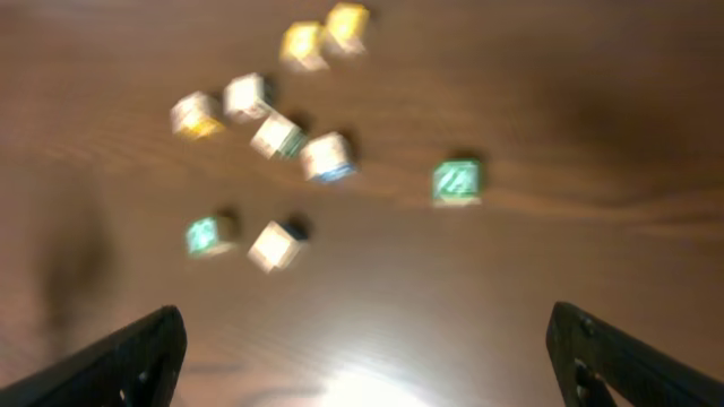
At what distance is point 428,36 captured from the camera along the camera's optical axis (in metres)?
0.350

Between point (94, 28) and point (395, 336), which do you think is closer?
point (395, 336)

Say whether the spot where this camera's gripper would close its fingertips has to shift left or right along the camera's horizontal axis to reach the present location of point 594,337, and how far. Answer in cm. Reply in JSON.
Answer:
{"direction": "right", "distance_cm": 5.0}

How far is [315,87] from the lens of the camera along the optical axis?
0.381 meters

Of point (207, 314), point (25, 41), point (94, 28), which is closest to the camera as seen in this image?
point (207, 314)

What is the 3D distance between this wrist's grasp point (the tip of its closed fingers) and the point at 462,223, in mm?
237

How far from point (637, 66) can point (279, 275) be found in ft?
1.170

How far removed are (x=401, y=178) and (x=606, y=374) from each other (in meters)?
0.270

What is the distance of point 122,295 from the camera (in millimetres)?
421

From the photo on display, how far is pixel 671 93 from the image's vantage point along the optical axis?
279 millimetres

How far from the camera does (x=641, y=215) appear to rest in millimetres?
273

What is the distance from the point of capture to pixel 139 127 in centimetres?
45.3

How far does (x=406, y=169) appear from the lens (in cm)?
33.7

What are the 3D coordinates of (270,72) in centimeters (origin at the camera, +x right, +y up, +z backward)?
(-9.6, 14.2, -40.2)

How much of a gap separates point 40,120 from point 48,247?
0.189m

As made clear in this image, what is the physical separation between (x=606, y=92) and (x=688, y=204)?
0.103 meters

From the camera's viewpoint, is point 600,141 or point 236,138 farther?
point 236,138

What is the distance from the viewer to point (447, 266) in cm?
31.2

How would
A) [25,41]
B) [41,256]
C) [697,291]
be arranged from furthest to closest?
1. [25,41]
2. [41,256]
3. [697,291]

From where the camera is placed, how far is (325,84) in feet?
1.240

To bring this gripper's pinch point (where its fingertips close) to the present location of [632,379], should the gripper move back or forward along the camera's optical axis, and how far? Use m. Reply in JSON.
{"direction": "back", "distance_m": 0.028}

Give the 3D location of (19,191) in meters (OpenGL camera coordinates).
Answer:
(-0.474, 0.014, -0.509)

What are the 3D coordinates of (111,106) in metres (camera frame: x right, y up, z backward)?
(-0.323, 0.125, -0.476)

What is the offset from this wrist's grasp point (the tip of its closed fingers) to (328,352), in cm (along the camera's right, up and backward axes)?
(-2.7, -10.2, -23.8)

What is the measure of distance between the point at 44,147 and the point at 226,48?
31.2 centimetres

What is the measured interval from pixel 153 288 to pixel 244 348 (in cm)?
13.6

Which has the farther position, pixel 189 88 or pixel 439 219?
pixel 189 88
